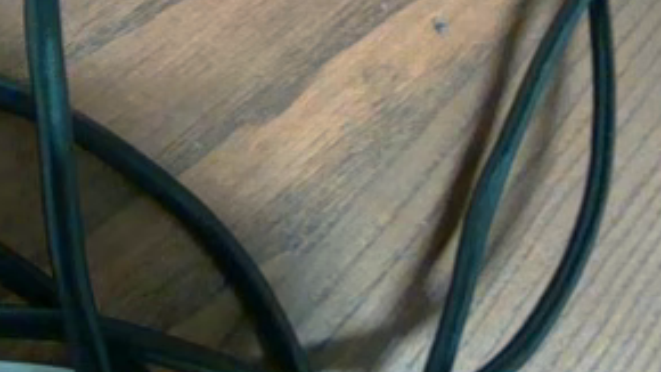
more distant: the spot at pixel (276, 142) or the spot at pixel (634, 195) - The spot at pixel (634, 195).
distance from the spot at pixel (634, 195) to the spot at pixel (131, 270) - 4.4 inches.
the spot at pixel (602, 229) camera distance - 6.3 inches.
